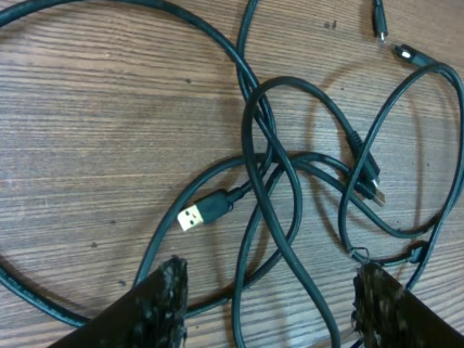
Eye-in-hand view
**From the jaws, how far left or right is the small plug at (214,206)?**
3.7 cm to the left

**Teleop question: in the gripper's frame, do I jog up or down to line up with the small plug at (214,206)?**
down

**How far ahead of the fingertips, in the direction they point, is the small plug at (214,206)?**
10.3 cm

